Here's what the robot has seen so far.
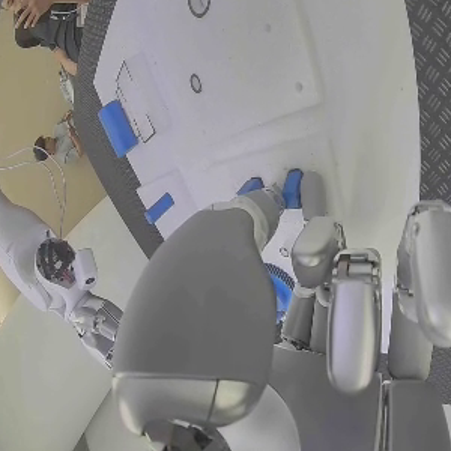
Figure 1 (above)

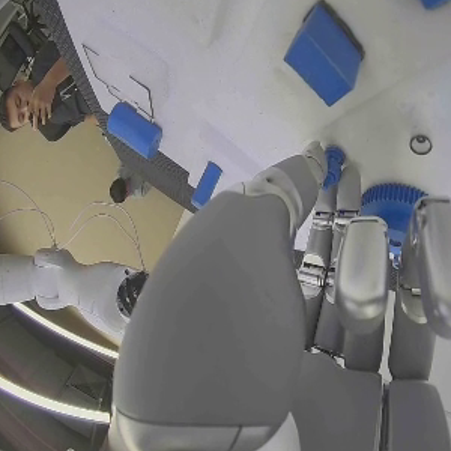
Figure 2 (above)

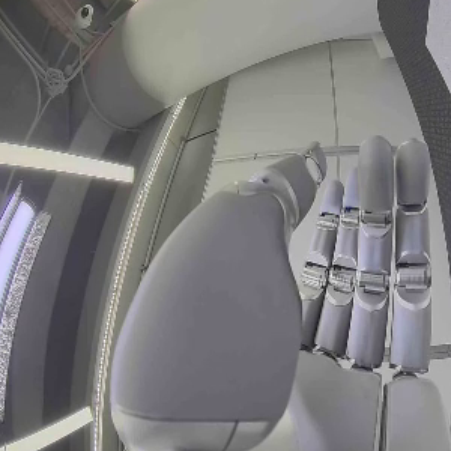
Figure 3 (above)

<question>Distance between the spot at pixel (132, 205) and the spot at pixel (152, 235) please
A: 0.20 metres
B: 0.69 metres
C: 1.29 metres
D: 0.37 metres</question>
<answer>D</answer>
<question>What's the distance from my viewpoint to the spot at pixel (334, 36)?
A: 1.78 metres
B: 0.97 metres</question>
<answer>B</answer>
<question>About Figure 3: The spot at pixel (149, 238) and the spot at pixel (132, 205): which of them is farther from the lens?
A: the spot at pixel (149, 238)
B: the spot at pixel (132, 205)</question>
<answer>A</answer>
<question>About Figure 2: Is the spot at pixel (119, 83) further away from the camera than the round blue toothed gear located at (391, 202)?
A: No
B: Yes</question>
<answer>B</answer>
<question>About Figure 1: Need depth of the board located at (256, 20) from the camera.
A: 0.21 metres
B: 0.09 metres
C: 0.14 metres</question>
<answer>B</answer>
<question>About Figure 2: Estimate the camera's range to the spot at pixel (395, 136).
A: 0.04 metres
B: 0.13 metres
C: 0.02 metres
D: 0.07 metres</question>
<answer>D</answer>
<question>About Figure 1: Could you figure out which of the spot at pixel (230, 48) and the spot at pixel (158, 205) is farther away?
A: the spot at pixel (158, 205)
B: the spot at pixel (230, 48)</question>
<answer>A</answer>
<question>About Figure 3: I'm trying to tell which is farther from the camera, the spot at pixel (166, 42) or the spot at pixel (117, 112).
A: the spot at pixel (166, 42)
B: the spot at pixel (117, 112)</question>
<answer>B</answer>
